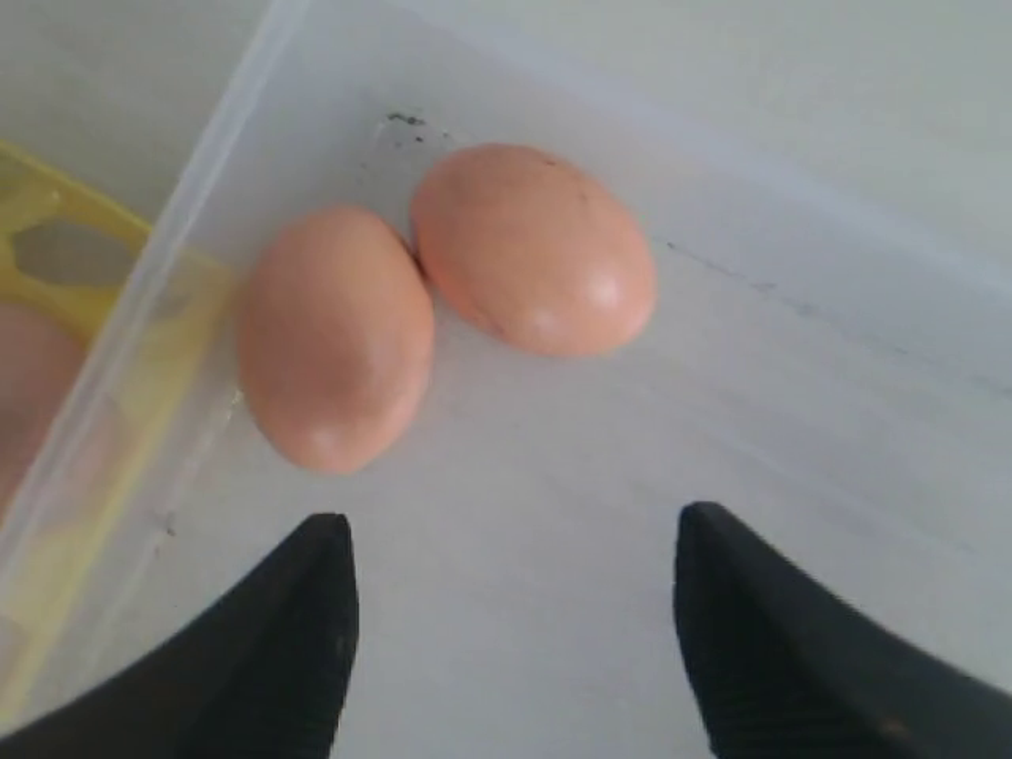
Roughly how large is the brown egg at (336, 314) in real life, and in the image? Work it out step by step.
Real span: about 5.8 cm
Edges: (336, 207), (336, 472)
Span in the image = 472 - 207 = 265 px
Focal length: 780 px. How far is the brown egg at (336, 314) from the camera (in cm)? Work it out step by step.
Depth = focal length * real span / span in the image = 780 * 5.8 / 265 = 17.1 cm
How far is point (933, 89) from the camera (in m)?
0.207
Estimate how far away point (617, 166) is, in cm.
20.6
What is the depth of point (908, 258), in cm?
20.2
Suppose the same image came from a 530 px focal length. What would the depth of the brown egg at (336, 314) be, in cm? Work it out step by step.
Depth = focal length * real span / span in the image = 530 * 5.8 / 265 = 11.6 cm
